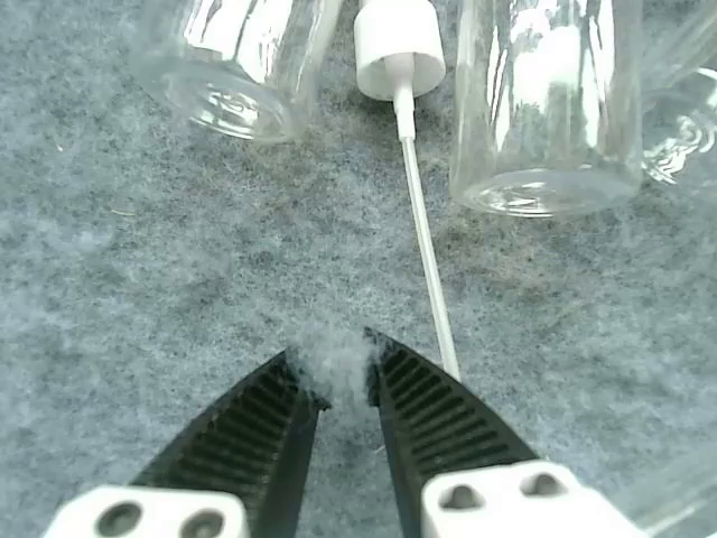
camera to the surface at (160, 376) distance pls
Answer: 13.7 cm
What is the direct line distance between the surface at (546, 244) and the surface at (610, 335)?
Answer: 3.0 cm
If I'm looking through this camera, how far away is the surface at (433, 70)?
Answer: 12.8 cm
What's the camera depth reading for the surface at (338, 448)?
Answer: 13.4 cm
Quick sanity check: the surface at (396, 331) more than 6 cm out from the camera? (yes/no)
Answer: yes
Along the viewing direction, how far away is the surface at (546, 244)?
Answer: 13.9 cm
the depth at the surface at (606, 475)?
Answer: 13.4 cm
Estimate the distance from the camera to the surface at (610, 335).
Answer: 13.7 cm
